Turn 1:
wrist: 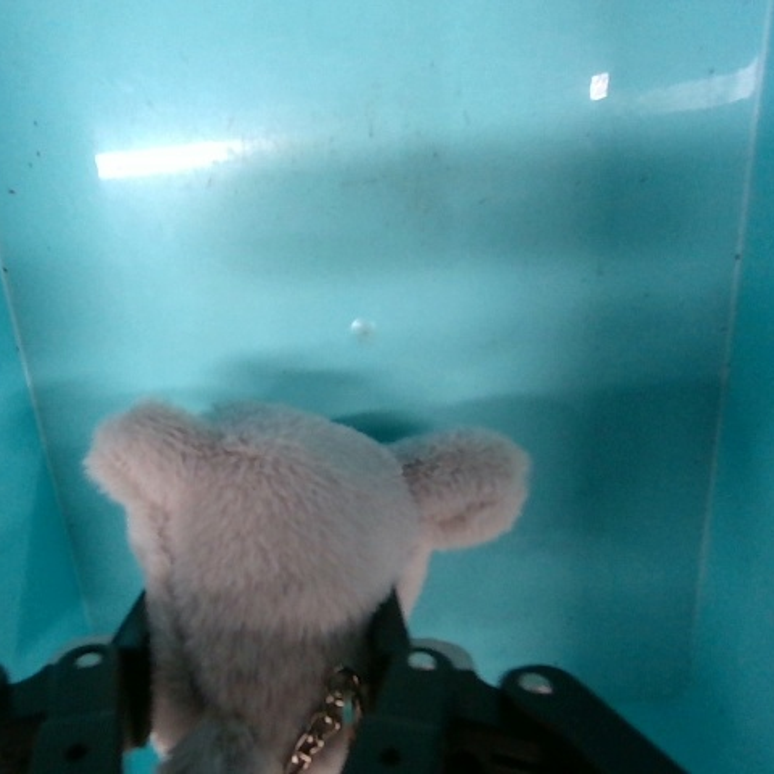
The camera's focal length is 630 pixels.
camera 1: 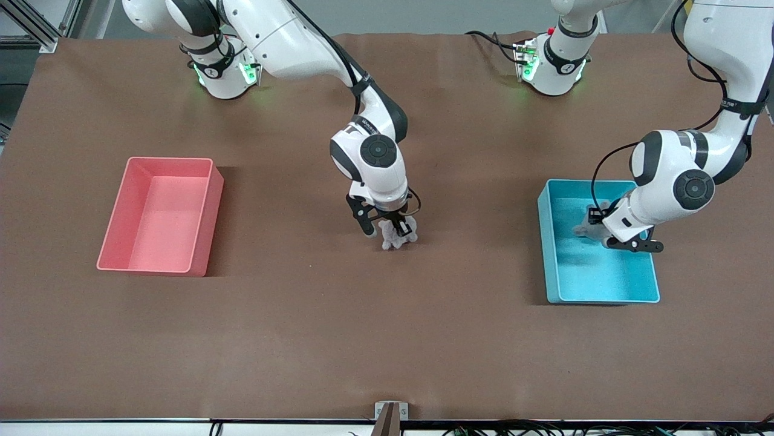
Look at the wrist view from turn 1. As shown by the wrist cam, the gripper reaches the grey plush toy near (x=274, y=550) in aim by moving up.
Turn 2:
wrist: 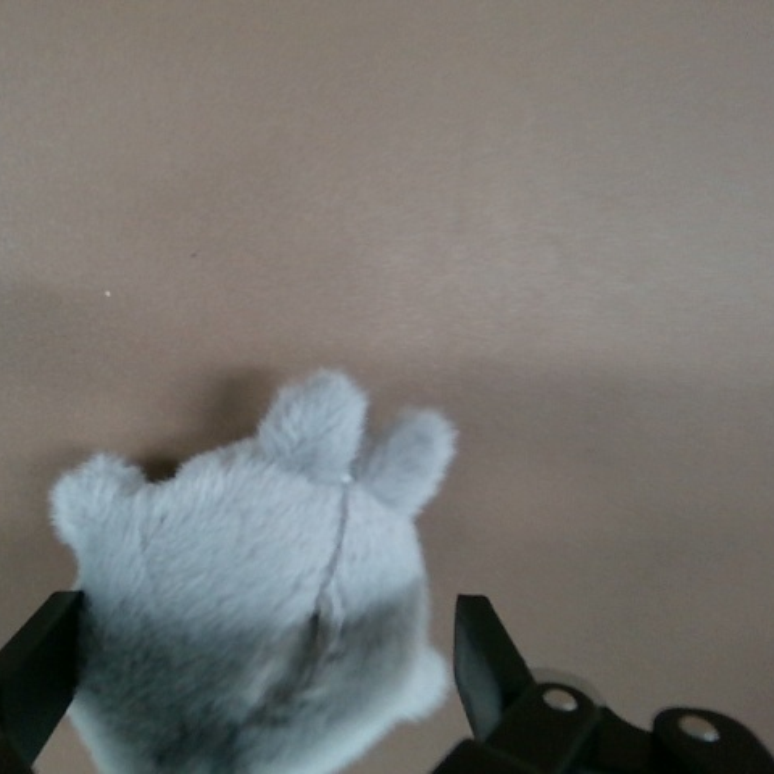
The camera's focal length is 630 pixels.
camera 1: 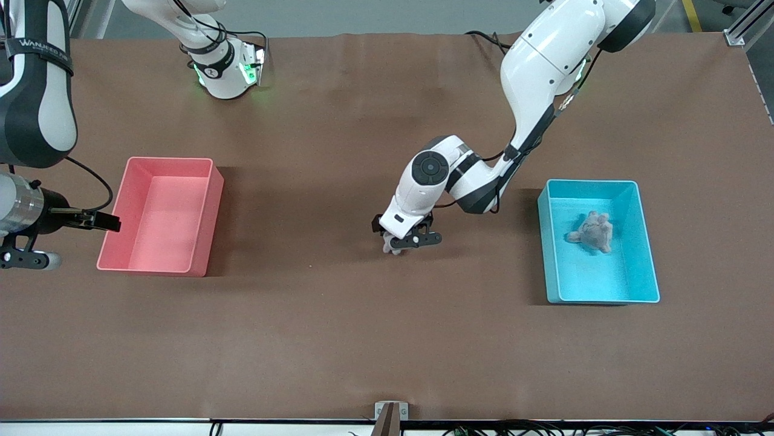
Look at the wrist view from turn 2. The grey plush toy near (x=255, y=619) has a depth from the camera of thirteen centimetres.
